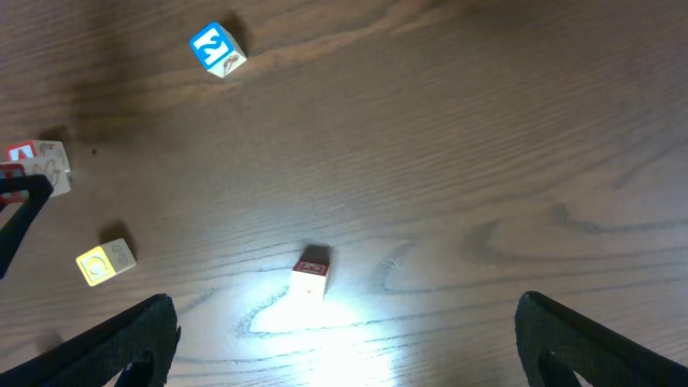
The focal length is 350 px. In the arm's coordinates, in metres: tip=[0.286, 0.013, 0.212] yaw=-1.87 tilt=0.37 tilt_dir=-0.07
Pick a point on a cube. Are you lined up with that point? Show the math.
Cube: at (309, 273)
Spot straight below the gripper: (363, 212)
Error right in the image ≈ -0.044 m
Error up in the image ≈ -0.049 m
Image right, in the arm's axes = (cos(yaw), sin(yaw)) = (cos(-1.87), sin(-1.87)) = (-0.295, -0.956)
Image up, in the arm's axes = (-sin(yaw), cos(yaw)) = (0.956, -0.295)
Move = error right × image right + error up × image up = -0.044 × (-0.295, -0.956) + (-0.049) × (0.956, -0.295) = (-0.034, 0.057) m
New position = tip + move = (0.286, 0.013) + (-0.034, 0.057) = (0.252, 0.070) m
Distance to move = √((-0.034)² + 0.057²) = 0.066 m
Lined up (within 0.02 m)? 0.066 ≥ 0.02, so no
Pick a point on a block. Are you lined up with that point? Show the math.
Block: at (216, 48)
Spot straight below the gripper: (363, 212)
Error right in the image ≈ -0.120 m
Error up in the image ≈ 0.137 m
Image right, in the arm's axes = (cos(yaw), sin(yaw)) = (cos(-1.87), sin(-1.87)) = (-0.295, -0.956)
Image up, in the arm's axes = (-sin(yaw), cos(yaw)) = (0.956, -0.295)
Move = error right × image right + error up × image up = -0.120 × (-0.295, -0.956) + 0.137 × (0.956, -0.295) = (0.166, 0.074) m
New position = tip + move = (0.286, 0.013) + (0.166, 0.074) = (0.452, 0.087) m
Distance to move = √(0.166² + 0.074²) = 0.182 m
Lined up (within 0.02 m)? 0.182 ≥ 0.02, so no
